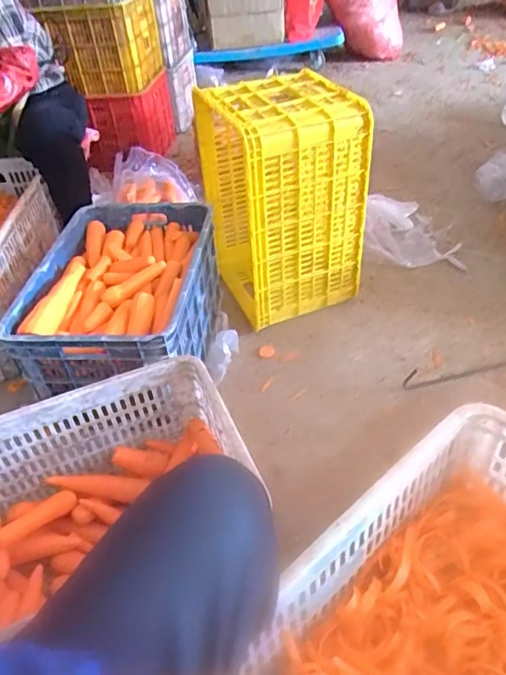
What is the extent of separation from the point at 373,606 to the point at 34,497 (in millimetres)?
616

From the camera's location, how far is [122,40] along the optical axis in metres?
1.828

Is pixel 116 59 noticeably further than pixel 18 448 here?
Yes

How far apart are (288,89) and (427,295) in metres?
0.642

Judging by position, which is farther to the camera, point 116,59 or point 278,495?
point 116,59

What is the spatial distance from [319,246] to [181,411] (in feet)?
1.824

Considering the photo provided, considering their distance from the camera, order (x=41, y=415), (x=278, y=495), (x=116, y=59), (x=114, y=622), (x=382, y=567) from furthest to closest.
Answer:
(x=116, y=59) > (x=278, y=495) > (x=41, y=415) > (x=382, y=567) > (x=114, y=622)

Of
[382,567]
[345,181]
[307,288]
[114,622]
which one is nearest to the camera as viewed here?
[114,622]

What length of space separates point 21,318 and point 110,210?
1.427 ft

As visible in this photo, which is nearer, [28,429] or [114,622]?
[114,622]

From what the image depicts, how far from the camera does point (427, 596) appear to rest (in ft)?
2.286

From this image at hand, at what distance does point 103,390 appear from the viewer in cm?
89.9

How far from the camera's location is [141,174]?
5.315ft

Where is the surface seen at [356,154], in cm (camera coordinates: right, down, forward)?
(22.9, -40.7, 118.2)

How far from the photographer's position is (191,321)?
45.49 inches

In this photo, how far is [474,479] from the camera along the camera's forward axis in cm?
81.5

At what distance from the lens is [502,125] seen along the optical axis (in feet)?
7.658

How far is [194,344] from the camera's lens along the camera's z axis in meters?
1.189

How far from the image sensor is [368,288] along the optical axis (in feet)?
4.916

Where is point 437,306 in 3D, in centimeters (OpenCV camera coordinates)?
(48.9, -8.1, 141.3)

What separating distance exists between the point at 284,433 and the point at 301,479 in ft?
0.382

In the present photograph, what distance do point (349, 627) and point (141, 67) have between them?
193.1 cm

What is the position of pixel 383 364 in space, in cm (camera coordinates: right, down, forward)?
(31.3, 6.5, 127.3)
